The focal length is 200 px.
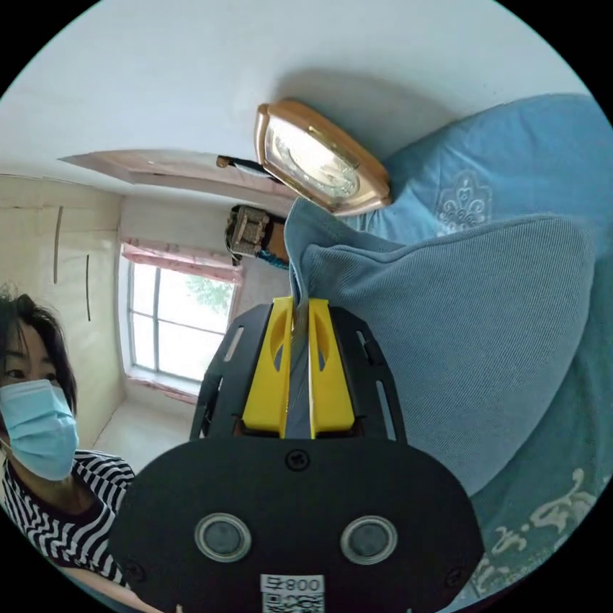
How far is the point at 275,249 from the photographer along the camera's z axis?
2.468 m

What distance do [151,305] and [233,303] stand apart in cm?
179.1

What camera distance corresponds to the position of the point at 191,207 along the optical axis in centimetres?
268.9

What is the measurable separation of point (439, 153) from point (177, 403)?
5.050 meters

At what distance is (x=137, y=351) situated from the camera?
3527 mm

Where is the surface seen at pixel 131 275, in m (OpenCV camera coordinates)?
(-3.406, -0.600, 3.056)

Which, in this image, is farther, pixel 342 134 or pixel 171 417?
pixel 171 417

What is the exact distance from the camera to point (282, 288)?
10.806 feet

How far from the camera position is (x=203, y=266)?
3115 mm

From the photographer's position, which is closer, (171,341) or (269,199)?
(269,199)

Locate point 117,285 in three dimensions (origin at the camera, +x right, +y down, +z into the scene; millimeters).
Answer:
(-3615, -393, 2854)

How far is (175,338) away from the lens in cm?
355.1

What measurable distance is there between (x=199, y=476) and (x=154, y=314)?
4439 mm

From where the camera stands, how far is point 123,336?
3.143 meters

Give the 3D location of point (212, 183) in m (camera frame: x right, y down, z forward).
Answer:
(-0.973, -1.279, 1.751)

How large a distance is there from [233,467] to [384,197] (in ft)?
1.752

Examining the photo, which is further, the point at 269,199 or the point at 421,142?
the point at 269,199

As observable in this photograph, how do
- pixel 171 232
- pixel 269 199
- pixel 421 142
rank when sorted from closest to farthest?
pixel 421 142, pixel 269 199, pixel 171 232

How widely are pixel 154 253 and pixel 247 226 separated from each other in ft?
6.608

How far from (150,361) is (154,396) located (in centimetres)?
78.9

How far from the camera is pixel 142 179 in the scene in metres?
1.473

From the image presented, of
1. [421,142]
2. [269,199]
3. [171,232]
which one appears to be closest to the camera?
[421,142]

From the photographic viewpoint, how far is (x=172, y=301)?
333.2 centimetres
